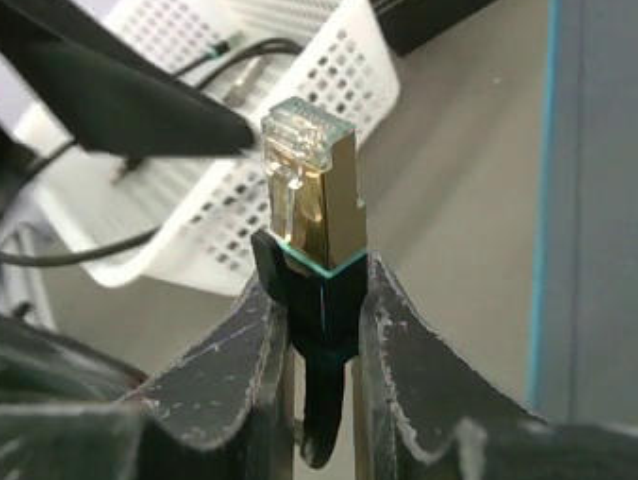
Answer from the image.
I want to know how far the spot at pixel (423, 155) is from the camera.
From where the picture was taken, the spot at pixel (423, 155) is about 19.0 in away.

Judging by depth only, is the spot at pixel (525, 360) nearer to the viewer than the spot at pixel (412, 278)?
yes

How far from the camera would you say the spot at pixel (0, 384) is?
The distance from the camera to the spot at pixel (0, 384) is 7.5 in.

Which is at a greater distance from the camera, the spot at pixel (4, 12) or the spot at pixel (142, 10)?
Looking at the spot at pixel (4, 12) and the spot at pixel (142, 10), the one further back is the spot at pixel (142, 10).

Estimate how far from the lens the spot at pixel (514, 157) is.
The estimated depth of the spot at pixel (514, 157) from the camera is 17.0 in.

